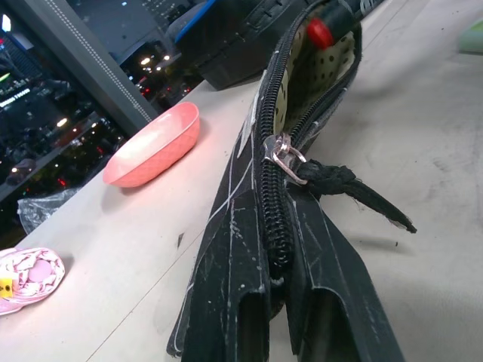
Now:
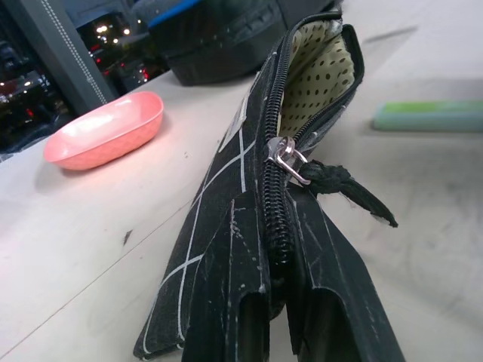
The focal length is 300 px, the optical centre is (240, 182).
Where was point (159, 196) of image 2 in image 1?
[205, 196]
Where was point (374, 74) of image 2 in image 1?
[412, 23]
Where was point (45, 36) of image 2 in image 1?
[94, 77]
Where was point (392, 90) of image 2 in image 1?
[434, 35]
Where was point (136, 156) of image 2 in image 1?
[183, 164]
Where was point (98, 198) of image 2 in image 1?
[153, 209]
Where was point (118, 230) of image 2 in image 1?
[171, 235]
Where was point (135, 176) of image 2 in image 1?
[183, 183]
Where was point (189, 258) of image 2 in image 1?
hidden
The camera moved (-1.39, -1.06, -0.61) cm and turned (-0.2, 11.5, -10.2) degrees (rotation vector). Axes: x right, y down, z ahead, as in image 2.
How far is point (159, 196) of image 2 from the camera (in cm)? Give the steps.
Same point in image 1: (205, 196)
Lens distortion: small
Without the rotation = (205, 196) rotated by (0.2, -11.5, 10.2) degrees = (140, 183)
Disparity in x = 140 - 159 = -19 px
Pixels from centre = 140 - 240 = -100 px
Depth = (focal length * move right - pixels from centre * move ahead) / disparity = (300 * (-1.39) - (-100) * (-0.61)) / (-19) = (-417 - 61) / (-19) = -478 / (-19) = 25.2 cm
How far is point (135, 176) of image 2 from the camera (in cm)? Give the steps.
Same point in image 1: (183, 183)
Lens distortion: small
Without the rotation = (183, 183) rotated by (0.2, -11.5, 10.2) degrees = (118, 166)
Disparity in x = 118 - 135 = -17 px
Pixels from centre = 118 - 240 = -122 px
Depth = (focal length * move right - pixels from centre * move ahead) / disparity = (300 * (-1.39) - (-122) * (-0.61)) / (-17) = (-417 - 74.42) / (-17) = -491.42 / (-17) = 28.9 cm
